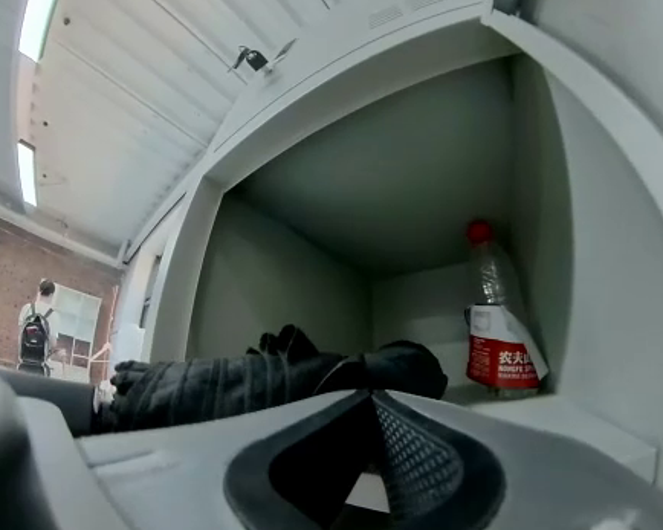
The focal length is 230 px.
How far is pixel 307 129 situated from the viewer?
15.2 centimetres

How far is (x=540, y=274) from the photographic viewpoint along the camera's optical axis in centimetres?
17.0

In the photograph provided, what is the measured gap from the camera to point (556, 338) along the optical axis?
5.52 inches

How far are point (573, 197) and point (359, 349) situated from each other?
15.36 inches

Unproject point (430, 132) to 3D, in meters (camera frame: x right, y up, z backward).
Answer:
(0.082, 0.118, -0.175)

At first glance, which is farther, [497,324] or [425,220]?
[425,220]

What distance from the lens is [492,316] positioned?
19.9 centimetres

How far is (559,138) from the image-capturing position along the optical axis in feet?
0.261

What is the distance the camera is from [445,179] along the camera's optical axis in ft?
0.724

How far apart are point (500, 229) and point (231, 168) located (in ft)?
1.089

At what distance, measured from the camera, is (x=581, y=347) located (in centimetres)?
9.6

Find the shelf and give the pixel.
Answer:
[570, 429]

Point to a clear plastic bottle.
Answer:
(500,336)

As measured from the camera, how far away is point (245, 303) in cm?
24.3

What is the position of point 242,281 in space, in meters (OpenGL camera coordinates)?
(-0.097, -0.017, -0.248)

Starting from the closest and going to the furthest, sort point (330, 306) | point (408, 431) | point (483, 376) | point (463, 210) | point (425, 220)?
point (408, 431), point (483, 376), point (463, 210), point (425, 220), point (330, 306)

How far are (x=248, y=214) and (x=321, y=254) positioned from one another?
14.2 centimetres

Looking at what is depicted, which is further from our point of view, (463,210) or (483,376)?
(463,210)

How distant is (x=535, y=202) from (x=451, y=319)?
0.277 m
